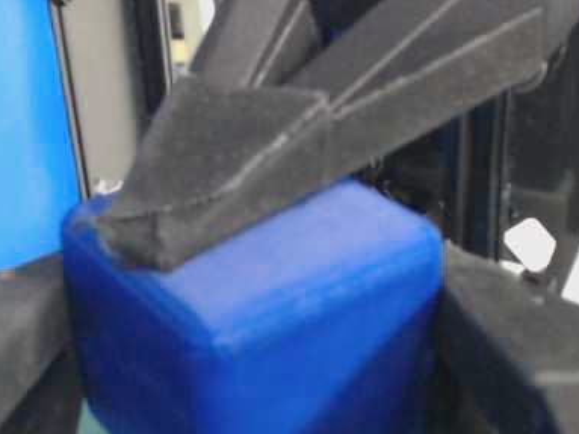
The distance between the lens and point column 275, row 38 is 15.5 cm.
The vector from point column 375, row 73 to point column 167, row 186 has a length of 3.6 cm.
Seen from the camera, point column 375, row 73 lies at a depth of 13.9 cm.
